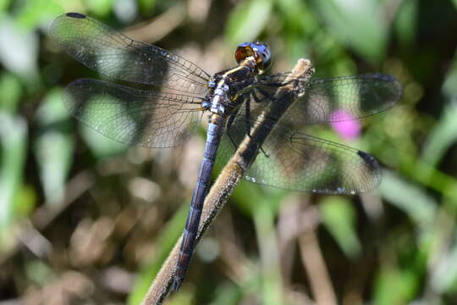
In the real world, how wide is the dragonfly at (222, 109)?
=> 6.4 centimeters
